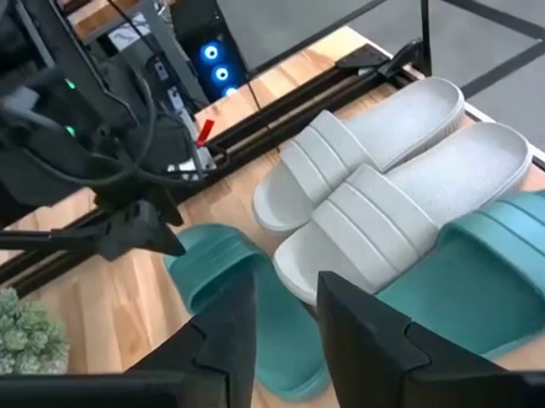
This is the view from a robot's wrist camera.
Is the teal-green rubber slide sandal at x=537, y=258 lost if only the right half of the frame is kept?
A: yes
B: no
B
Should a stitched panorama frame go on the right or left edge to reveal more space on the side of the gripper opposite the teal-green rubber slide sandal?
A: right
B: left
B
